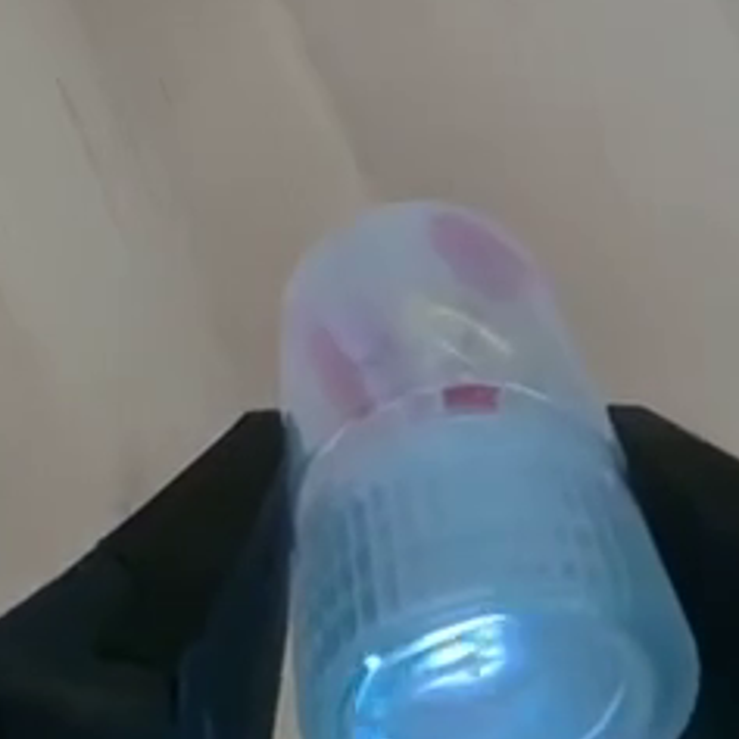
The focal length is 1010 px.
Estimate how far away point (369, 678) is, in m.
0.075
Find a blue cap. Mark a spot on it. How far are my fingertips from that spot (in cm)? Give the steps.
Where the fingertips would meet: pixel (457, 451), depth ≈ 10.9 cm
Blue cap: pixel (450, 544), depth ≈ 7.7 cm
Ahead = object depth - fingertip depth = 7.7 - 10.9 = -3.2 cm
Right of the fingertips ≈ -0.4 cm
Down from the fingertips ≈ 0.2 cm
Total distance = √(ahead² + right² + down²) = √((-3.2)² + (-0.4)² + 0.2²) = 3.2 cm
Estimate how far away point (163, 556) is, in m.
0.070
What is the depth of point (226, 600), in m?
0.069
